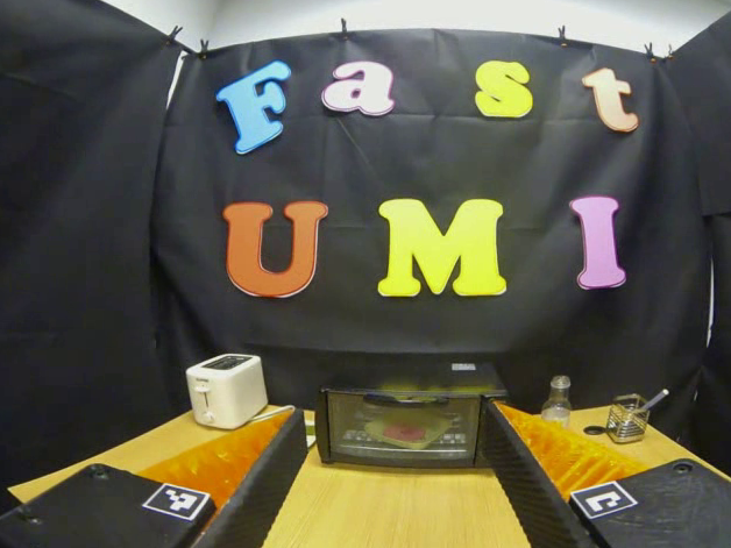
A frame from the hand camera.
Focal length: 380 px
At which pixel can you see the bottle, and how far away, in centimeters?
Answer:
(x=556, y=399), 57.4cm
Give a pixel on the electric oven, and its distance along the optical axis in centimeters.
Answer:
(x=409, y=422), 58.2cm
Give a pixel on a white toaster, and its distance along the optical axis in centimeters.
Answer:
(x=225, y=390), 72.2cm
